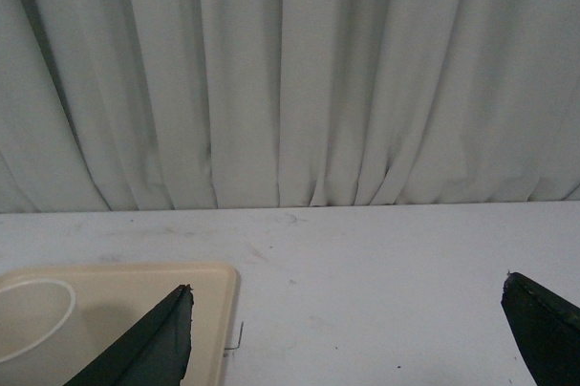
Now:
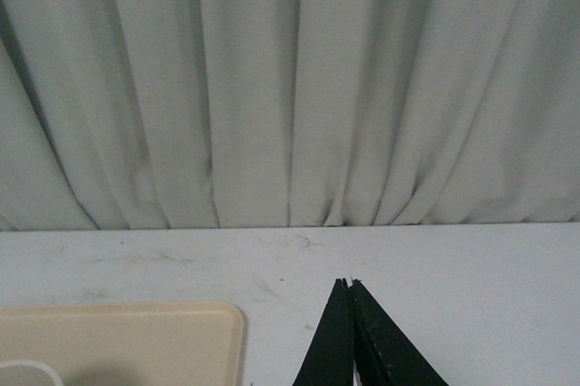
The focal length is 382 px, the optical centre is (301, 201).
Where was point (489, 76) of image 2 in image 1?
[443, 70]
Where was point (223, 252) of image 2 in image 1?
[220, 227]
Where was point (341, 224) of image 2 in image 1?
[325, 204]
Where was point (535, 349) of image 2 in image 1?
[484, 296]
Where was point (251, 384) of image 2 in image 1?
[242, 322]
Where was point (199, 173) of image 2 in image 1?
[199, 157]
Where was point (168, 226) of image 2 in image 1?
[172, 207]
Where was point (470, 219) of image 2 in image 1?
[439, 199]
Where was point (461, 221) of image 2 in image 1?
[431, 201]
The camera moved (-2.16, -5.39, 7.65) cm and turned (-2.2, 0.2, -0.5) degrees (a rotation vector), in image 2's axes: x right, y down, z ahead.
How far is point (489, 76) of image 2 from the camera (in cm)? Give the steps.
Same point in image 1: (443, 70)
Lens distortion: small
With the camera's turn undone = (443, 70) rotated by (2.2, -0.2, 0.5) degrees = (445, 55)
Parallax in x = 445 - 489 = -44 px
Pixels from centre = 445 - 301 = 144 px
Depth = (focal length · move right - pixels from centre · move ahead) / parallax = (382 · (-2.16) - 144 · 7.65) / (-44) = (-825.12 - 1101.6) / (-44) = -1926.72 / (-44) = 43.8 cm
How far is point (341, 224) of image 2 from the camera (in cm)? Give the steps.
Same point in image 1: (325, 204)
Lens distortion: small
With the camera's turn undone = (325, 204) rotated by (2.2, -0.2, 0.5) degrees = (324, 190)
Parallax in y = 190 - 224 = -34 px
Pixels from centre = 190 - 201 = -11 px
Depth = (focal length · move down - pixels from centre · move ahead) / parallax = (382 · (-5.39) - (-11) · 7.65) / (-34) = (-2058.98 - (-84.15)) / (-34) = -1974.83 / (-34) = 58.1 cm
